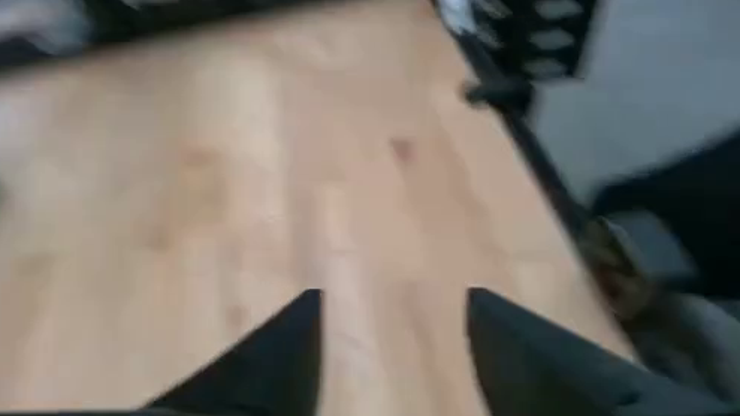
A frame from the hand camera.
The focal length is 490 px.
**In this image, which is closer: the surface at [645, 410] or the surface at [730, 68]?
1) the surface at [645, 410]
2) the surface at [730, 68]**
1

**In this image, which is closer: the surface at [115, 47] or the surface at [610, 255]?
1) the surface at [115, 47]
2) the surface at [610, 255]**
2

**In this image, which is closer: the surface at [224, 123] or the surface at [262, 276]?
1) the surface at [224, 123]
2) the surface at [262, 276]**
2

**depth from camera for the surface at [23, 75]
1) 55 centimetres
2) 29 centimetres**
1

